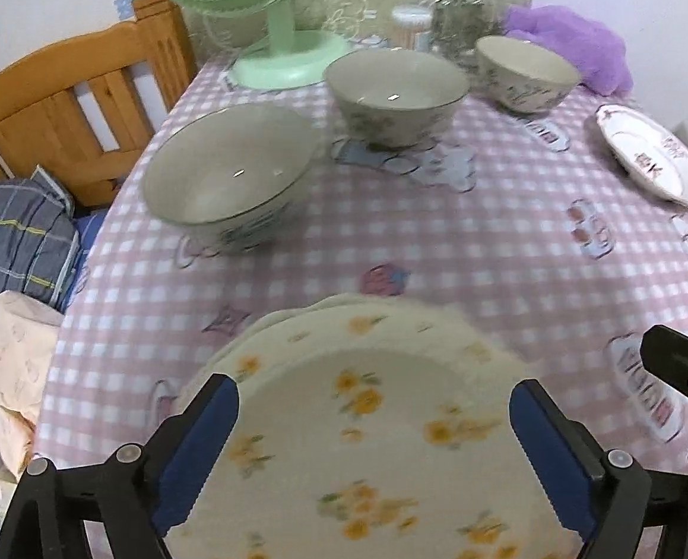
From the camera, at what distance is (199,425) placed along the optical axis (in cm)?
8.6

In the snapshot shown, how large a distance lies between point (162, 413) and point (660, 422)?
1.154 ft

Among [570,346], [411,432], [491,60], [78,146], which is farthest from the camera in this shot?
[78,146]

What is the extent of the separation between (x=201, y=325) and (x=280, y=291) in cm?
6.2

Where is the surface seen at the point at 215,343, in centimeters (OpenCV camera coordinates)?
(-8.7, 4.3, 23.4)

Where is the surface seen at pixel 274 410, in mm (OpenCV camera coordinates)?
(-36, 66, 174)

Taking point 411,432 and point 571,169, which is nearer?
point 411,432

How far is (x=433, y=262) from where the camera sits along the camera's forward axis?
10.15 inches

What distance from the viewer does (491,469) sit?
152mm

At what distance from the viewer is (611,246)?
0.847 feet

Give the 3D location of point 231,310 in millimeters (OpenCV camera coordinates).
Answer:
(-79, 21, 247)

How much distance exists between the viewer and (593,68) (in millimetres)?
374

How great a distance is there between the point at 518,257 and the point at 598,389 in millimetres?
117

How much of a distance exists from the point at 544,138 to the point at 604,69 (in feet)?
0.74

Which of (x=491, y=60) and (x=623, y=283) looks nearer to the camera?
(x=623, y=283)

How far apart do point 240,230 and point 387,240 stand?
0.366 feet

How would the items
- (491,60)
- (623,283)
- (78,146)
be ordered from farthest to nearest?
(78,146)
(491,60)
(623,283)

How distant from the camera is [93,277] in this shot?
0.27 meters

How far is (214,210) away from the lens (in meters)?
0.27

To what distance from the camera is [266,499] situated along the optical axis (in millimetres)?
157

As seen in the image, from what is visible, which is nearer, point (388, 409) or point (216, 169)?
point (388, 409)

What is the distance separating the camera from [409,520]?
0.494ft

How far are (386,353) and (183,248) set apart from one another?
192 millimetres
